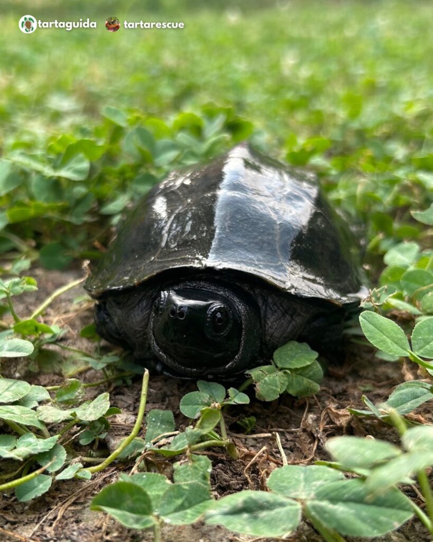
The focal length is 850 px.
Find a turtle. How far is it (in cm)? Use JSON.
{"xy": [228, 269], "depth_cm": 22.7}
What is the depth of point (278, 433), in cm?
22.5
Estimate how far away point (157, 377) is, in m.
0.246
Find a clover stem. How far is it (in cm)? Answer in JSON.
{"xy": [132, 432], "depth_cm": 20.3}
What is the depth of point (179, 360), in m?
0.233
